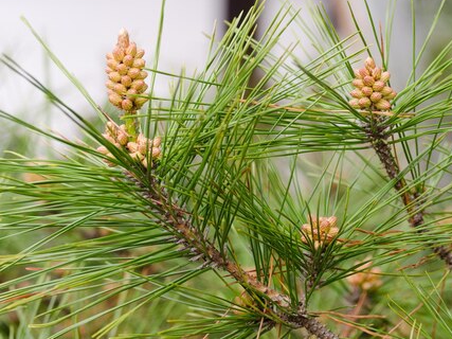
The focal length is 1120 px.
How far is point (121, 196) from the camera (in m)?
0.512
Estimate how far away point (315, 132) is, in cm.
54.5
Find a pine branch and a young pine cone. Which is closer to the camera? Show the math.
Pine branch: pixel (418, 220), depth ~ 58.1 cm
Young pine cone: pixel (126, 74), depth ~ 51.7 cm
Depths: 51.7 < 58.1
Answer: young pine cone
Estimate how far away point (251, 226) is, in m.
0.542
